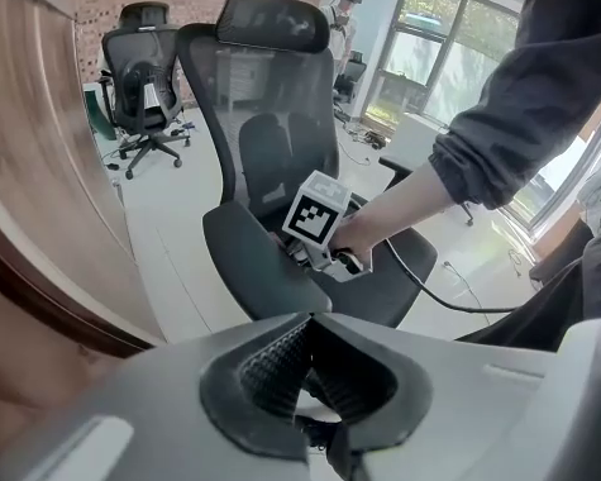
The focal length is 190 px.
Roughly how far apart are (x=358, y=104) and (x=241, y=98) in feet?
10.514

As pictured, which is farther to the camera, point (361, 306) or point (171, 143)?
point (171, 143)

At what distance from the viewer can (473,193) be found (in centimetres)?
17.2

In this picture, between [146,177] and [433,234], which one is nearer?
[146,177]

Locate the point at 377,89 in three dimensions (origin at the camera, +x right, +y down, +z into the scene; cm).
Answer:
(132.9, -262.1, 258.0)

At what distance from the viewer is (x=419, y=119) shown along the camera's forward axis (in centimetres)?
194.4

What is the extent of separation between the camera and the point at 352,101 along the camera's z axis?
2604 millimetres

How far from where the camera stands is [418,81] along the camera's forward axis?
6.834ft

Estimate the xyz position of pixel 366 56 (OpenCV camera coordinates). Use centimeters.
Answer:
(100.0, -285.6, 209.5)

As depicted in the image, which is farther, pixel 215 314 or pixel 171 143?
pixel 171 143

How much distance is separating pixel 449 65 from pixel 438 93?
480 millimetres

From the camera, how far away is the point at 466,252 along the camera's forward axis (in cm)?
130.1

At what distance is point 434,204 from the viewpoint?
20.6 cm

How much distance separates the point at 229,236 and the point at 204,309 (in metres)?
0.661

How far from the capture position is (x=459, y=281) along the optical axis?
1.094 meters

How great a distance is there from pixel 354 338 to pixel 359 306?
0.360m

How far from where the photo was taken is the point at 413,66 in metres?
1.995

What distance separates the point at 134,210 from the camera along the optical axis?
0.977 m

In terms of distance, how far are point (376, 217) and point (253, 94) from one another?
1.507 feet

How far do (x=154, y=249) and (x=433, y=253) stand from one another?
1209 millimetres

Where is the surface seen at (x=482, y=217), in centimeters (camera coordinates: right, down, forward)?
(219.4, -23.4, 174.2)

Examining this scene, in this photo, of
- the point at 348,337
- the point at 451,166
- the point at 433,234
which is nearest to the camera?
the point at 348,337

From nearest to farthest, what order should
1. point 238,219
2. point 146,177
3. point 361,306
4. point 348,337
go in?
point 348,337
point 238,219
point 361,306
point 146,177
